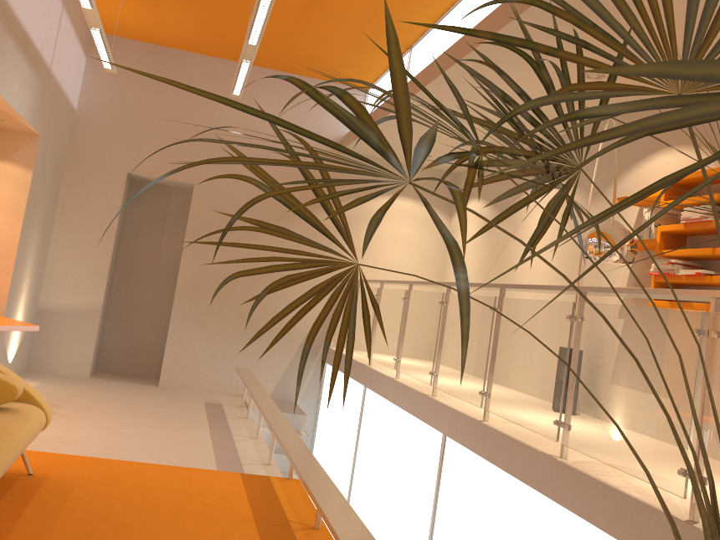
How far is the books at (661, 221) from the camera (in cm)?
548.1
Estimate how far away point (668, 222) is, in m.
5.37
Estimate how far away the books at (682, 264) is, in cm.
515.8
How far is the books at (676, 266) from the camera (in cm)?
517.0
